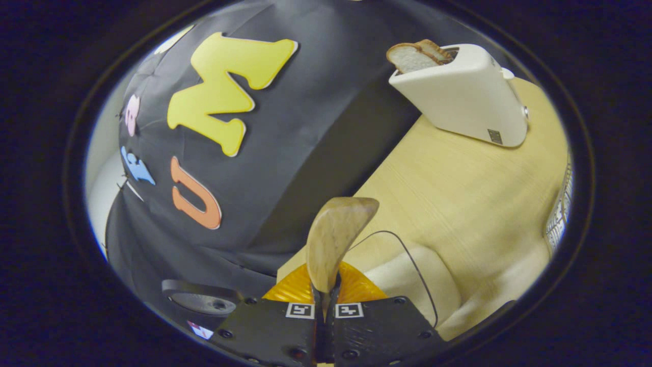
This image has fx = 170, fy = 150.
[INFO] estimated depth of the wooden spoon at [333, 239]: 9 cm.
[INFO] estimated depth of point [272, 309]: 6 cm.
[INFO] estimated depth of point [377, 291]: 9 cm.
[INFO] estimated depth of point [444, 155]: 25 cm.
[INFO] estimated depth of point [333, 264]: 9 cm.
